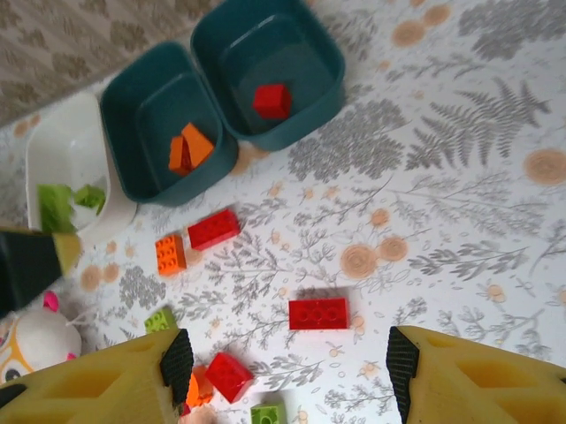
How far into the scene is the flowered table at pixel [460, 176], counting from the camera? 377 millimeters
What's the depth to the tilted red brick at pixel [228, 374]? 385 millimeters
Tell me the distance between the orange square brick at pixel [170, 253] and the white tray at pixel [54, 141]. 334 millimeters
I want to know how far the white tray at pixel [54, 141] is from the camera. 593 millimeters
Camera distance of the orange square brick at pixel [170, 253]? 458 millimeters
